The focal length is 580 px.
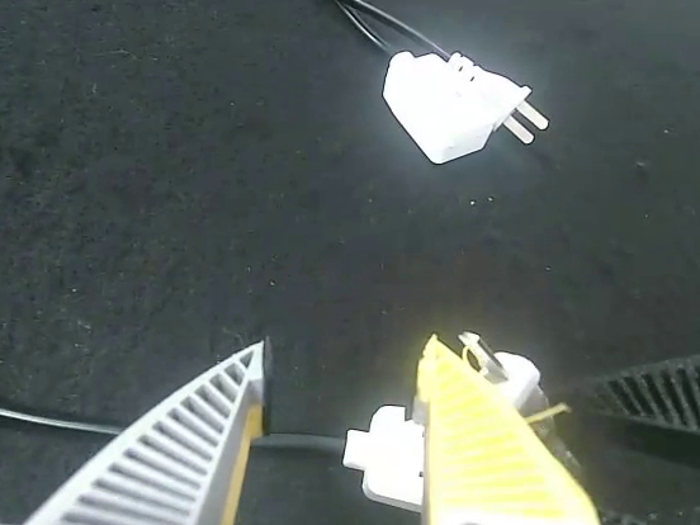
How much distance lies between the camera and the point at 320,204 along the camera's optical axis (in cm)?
23.6

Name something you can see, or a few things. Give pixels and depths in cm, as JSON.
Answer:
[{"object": "plug", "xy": [387, 452], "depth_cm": 17.7}]

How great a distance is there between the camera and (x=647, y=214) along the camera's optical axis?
26.6cm

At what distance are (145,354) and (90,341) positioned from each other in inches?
0.73

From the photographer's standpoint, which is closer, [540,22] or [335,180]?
[335,180]

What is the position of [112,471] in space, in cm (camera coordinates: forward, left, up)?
(8.5, 3.5, -3.1)

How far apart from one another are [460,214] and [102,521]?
197mm

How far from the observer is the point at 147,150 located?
234 mm

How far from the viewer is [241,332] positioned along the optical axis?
0.202m

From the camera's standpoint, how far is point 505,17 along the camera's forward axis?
0.320m

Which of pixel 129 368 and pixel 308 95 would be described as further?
pixel 308 95

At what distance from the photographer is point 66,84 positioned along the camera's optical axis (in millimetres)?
244

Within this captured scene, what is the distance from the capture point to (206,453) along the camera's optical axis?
89 millimetres

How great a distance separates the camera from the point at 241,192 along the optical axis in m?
0.232

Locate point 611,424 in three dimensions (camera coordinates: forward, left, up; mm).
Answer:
(138, -61, -38)

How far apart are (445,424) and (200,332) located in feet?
0.399

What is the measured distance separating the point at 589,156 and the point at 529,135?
32 millimetres

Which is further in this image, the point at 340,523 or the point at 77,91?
the point at 77,91
